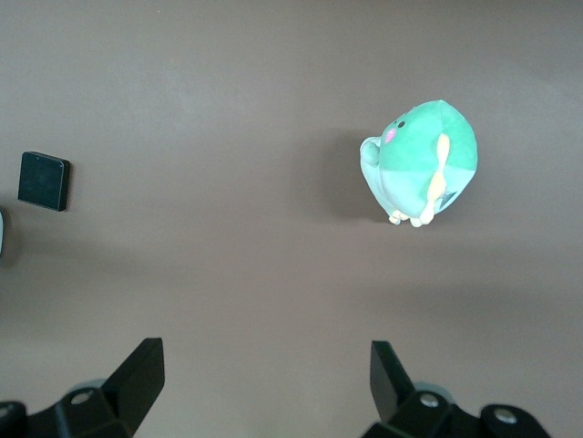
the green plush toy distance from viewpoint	14.2 in.
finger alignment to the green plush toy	Right 5.5 in, up 3.5 in.
